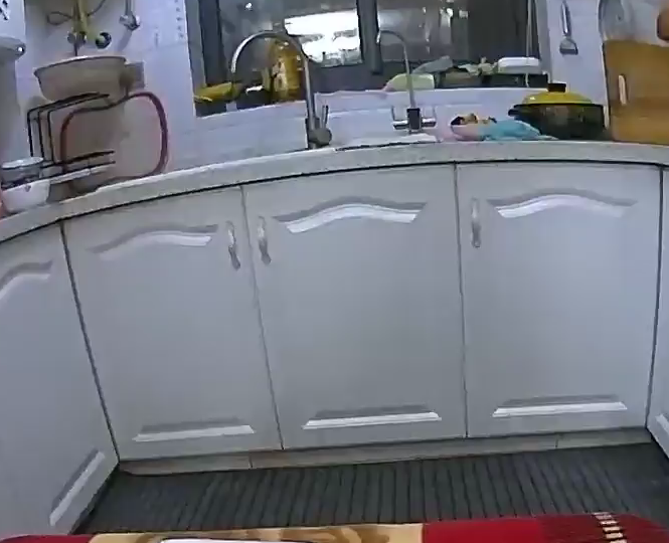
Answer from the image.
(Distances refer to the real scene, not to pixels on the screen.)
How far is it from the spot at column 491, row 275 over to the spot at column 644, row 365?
44.4 centimetres.
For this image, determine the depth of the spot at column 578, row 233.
130.9 centimetres.
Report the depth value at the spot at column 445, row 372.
141.4 centimetres.
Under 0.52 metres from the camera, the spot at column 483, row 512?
No.
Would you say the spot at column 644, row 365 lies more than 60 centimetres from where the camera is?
Yes.
